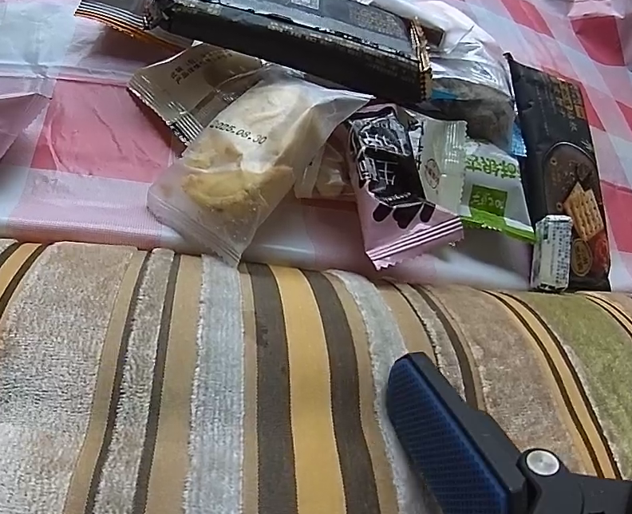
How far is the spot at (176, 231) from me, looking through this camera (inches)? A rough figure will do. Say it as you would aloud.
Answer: Seven inches.
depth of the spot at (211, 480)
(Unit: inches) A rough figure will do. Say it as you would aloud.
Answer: Four inches.
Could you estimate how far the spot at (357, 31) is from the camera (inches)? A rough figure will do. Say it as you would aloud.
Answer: Eight inches.
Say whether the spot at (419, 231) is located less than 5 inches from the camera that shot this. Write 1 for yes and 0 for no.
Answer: 0
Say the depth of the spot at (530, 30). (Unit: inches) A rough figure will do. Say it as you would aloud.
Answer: Fifteen inches.
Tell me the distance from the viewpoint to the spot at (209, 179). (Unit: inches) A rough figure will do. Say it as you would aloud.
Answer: Six inches.
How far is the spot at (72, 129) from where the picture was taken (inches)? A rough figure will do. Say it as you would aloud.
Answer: Seven inches.
